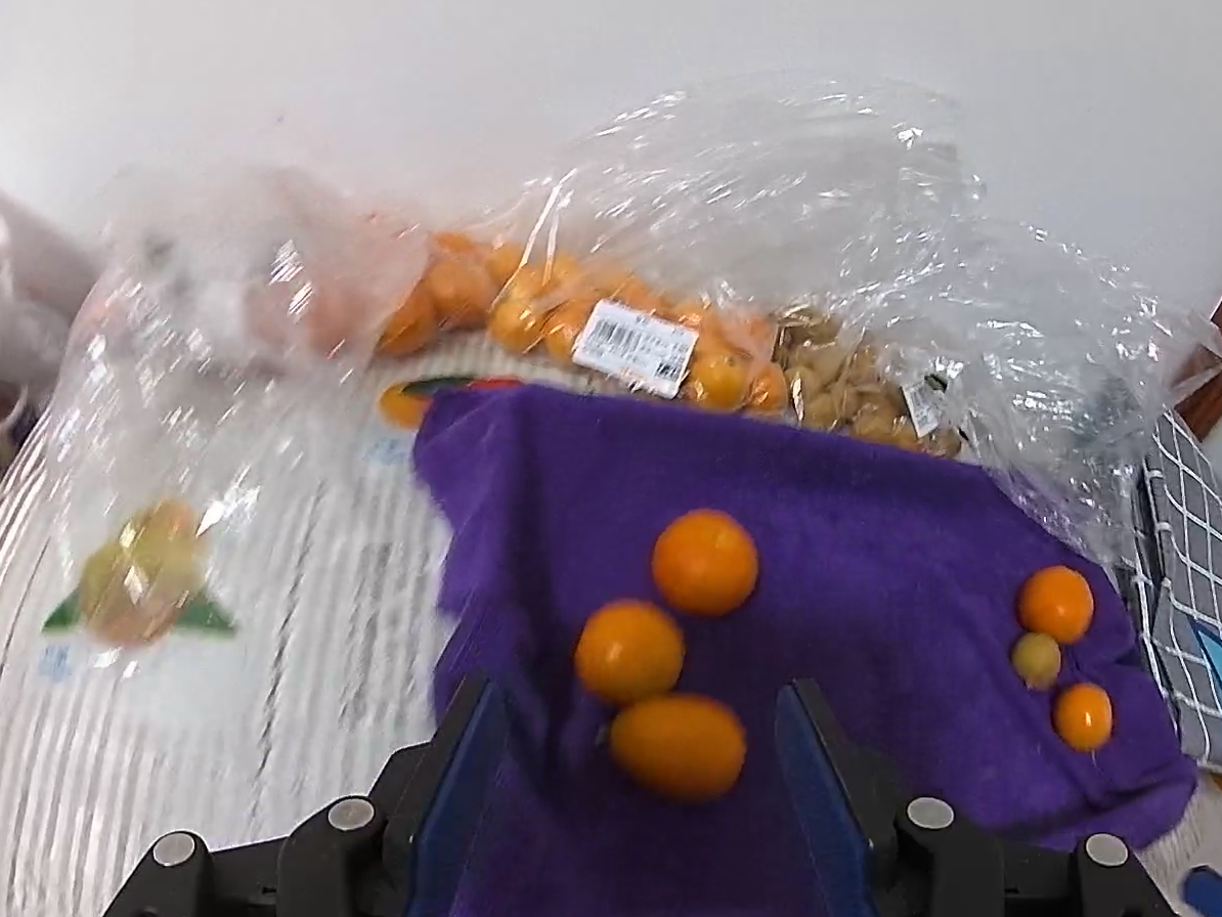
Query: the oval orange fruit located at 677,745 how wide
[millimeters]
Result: About 43 millimeters.
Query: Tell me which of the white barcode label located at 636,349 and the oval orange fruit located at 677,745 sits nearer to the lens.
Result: The oval orange fruit.
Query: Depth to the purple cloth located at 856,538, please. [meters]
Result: About 0.299 meters.
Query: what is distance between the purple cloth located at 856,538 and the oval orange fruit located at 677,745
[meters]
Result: About 0.164 meters.
